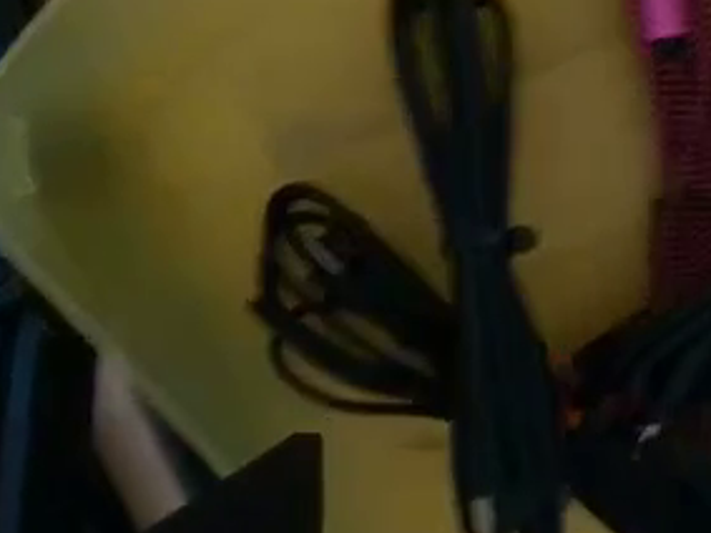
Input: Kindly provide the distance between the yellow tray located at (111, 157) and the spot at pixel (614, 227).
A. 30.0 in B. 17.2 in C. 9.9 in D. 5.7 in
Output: D
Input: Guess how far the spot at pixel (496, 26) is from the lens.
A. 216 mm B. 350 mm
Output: A
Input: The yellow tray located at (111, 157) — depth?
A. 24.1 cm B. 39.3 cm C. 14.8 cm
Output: A
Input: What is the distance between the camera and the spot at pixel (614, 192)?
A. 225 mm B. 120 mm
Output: A
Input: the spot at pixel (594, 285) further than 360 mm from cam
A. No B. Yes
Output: A
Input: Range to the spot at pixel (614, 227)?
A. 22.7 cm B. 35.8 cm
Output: A
